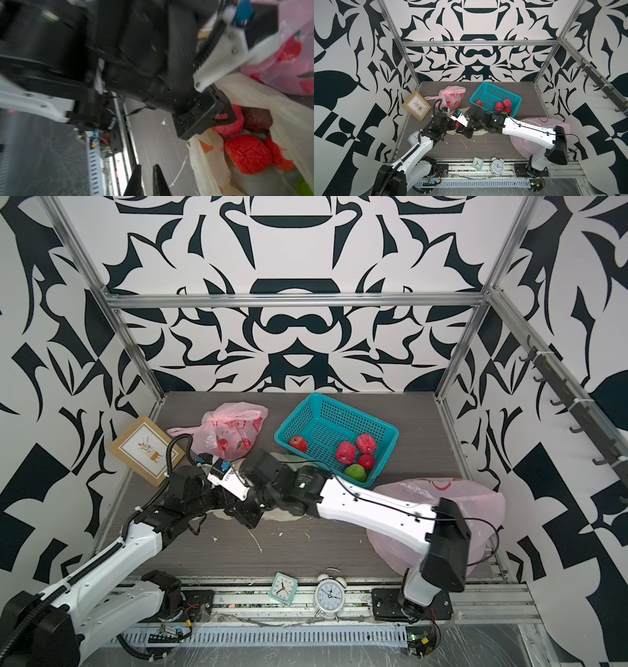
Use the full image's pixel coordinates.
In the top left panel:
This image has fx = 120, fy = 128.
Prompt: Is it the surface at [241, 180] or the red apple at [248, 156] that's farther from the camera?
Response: surface at [241, 180]

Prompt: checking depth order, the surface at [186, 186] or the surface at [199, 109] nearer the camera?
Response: surface at [199, 109]

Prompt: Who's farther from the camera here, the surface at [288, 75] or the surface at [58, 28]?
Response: surface at [288, 75]

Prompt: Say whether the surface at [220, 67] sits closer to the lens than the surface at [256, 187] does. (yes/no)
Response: yes

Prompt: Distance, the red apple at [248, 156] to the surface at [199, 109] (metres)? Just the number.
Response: 0.163

